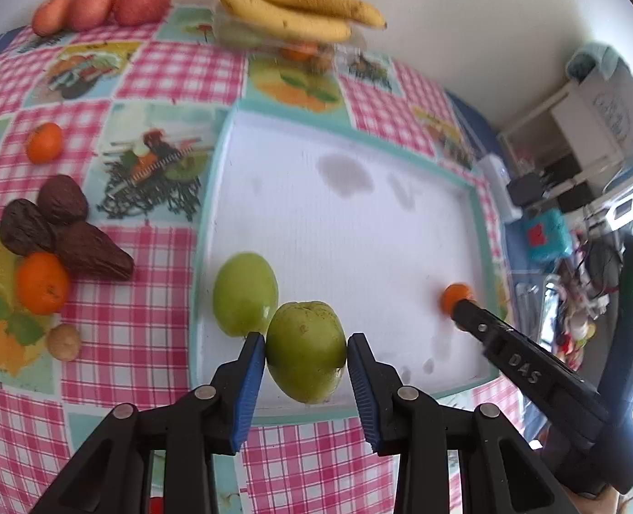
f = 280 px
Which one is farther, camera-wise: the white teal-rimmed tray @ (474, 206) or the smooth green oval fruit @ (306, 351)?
The white teal-rimmed tray
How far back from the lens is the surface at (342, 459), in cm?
About 16.8 centimeters
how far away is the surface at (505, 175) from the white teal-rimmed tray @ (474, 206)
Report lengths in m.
About 0.172 meters
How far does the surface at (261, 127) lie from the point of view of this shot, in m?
About 0.215 meters
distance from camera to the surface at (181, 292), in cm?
About 16.1 centimeters
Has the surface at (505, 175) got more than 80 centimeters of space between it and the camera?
No
